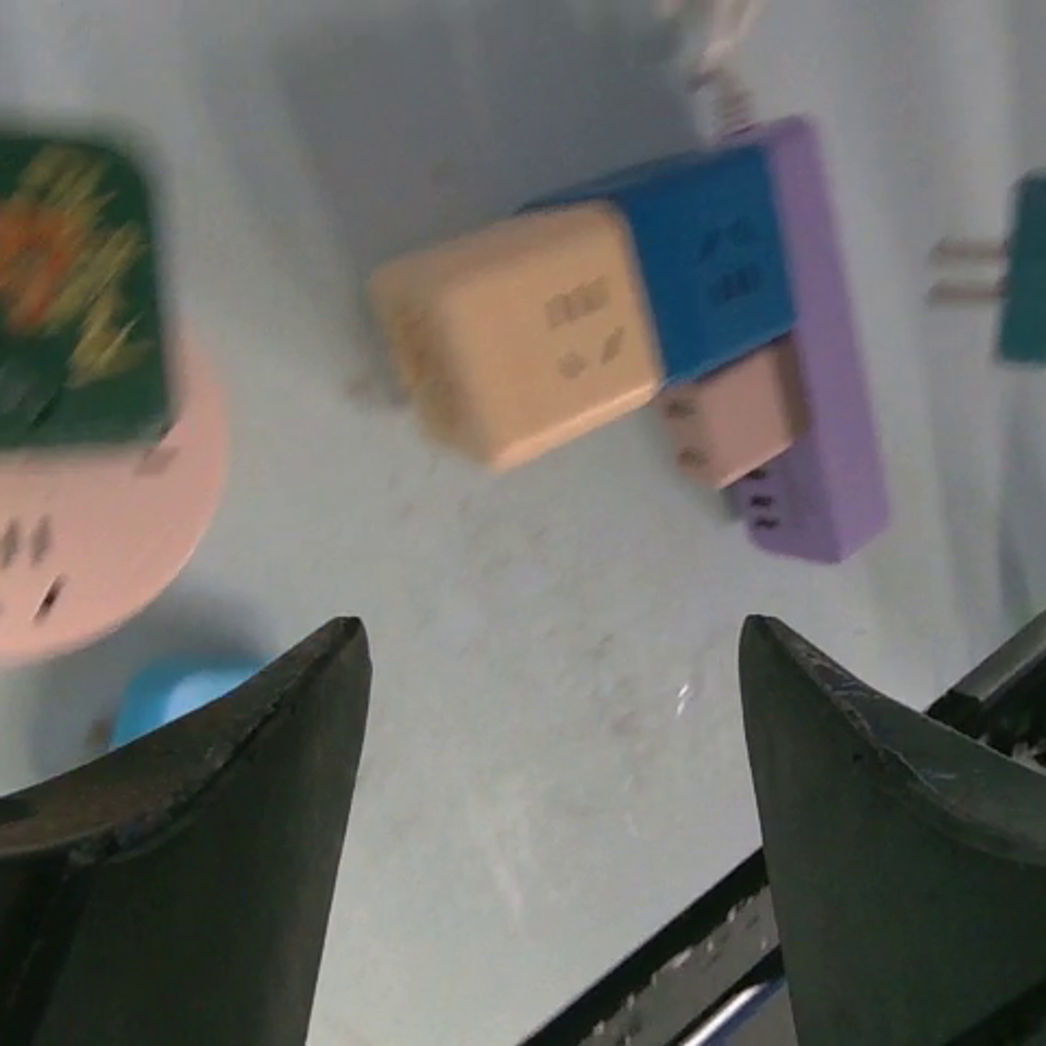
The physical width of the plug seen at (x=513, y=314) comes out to 71 millimeters.
